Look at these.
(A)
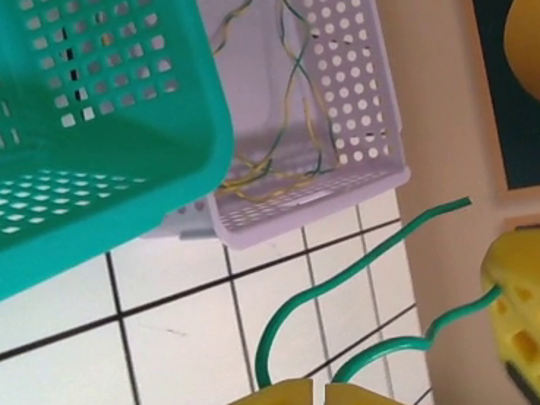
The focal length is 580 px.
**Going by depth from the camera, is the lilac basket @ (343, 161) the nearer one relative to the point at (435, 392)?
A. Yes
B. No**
A

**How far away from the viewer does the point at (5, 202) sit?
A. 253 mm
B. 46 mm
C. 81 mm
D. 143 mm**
A

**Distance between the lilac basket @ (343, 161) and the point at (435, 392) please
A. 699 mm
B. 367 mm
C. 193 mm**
B

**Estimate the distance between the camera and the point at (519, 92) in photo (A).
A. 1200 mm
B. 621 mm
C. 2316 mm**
B

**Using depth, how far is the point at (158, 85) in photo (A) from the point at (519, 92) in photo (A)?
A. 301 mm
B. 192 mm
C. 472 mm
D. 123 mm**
C

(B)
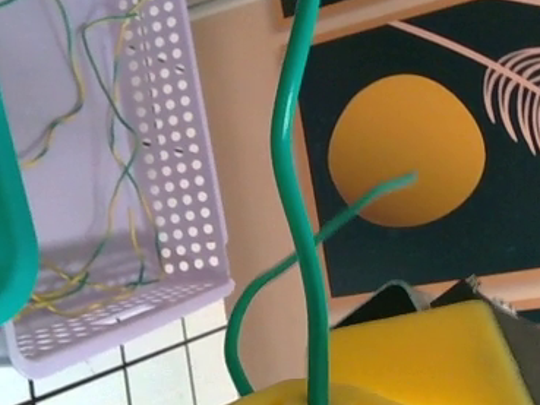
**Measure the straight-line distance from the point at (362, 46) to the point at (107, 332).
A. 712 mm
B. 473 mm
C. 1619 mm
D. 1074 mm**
B

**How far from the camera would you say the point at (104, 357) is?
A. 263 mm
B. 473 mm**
B

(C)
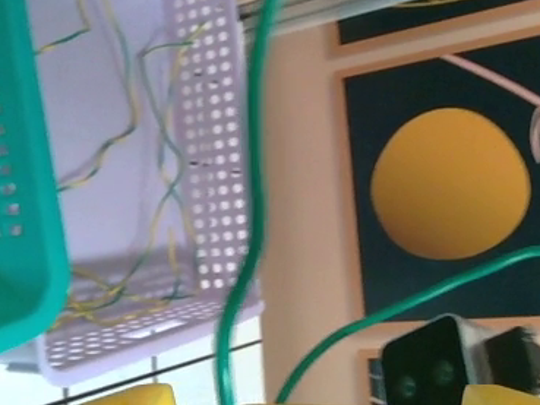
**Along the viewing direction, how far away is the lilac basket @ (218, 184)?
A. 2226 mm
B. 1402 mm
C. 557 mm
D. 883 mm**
C

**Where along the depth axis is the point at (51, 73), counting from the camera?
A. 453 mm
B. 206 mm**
A

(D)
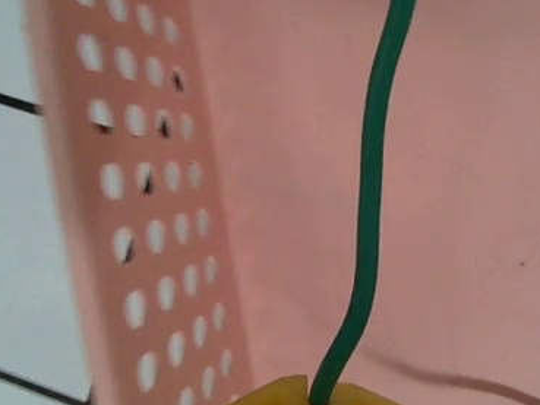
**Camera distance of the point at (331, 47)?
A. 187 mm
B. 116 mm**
A

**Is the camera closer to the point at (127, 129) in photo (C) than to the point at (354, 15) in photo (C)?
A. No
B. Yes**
B

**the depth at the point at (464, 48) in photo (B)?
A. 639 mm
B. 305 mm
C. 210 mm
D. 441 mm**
A

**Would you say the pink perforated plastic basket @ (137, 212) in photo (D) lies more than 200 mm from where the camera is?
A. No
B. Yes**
A

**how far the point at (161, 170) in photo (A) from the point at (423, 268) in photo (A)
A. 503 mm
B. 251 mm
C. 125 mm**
A

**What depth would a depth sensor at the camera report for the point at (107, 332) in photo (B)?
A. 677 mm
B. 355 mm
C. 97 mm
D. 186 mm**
B

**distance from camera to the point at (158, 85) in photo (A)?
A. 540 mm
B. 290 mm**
B

